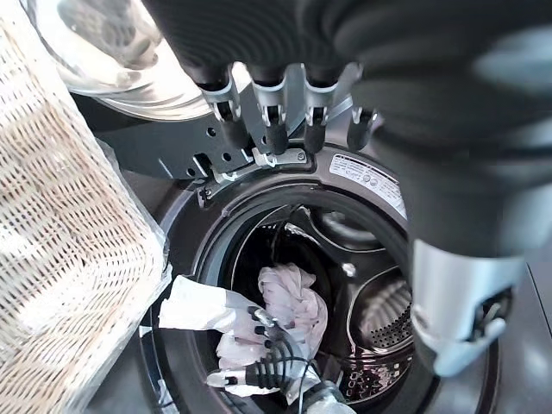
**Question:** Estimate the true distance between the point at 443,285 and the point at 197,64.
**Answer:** 0.096 meters

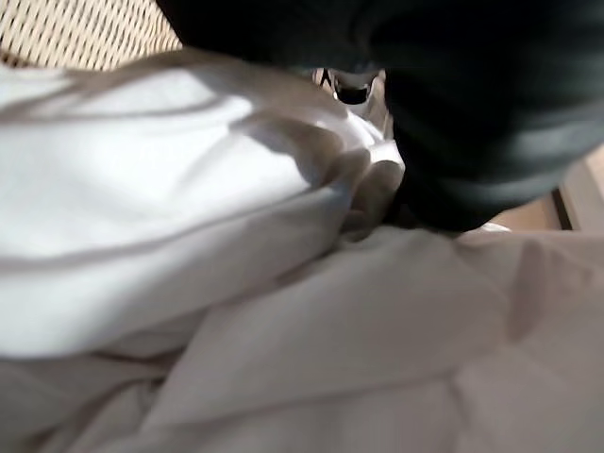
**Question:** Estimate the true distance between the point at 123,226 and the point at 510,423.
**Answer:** 0.097 meters

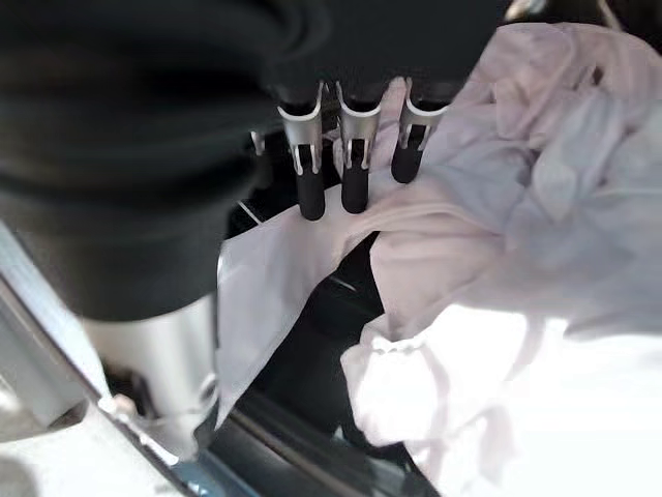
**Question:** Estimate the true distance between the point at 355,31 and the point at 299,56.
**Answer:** 0.010 meters

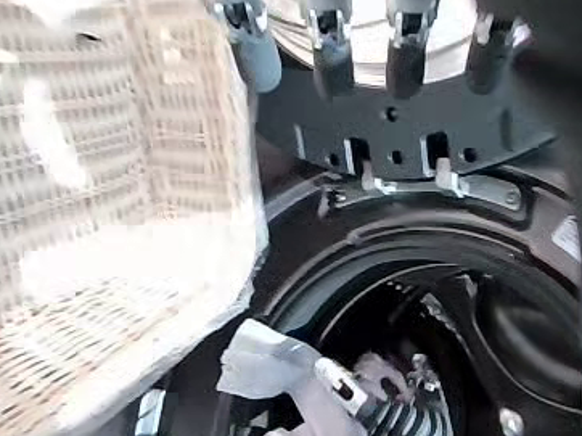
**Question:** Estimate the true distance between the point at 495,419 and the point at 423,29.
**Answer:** 0.705 meters

